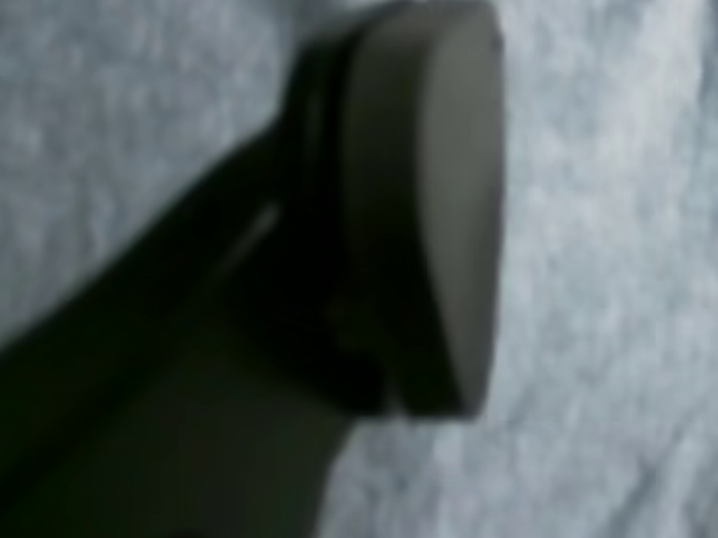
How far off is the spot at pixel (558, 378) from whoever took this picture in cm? Depth: 22.6cm.
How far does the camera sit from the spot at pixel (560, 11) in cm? Estimated at 23.7cm.
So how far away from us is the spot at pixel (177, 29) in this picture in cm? Looks like 23.2cm.
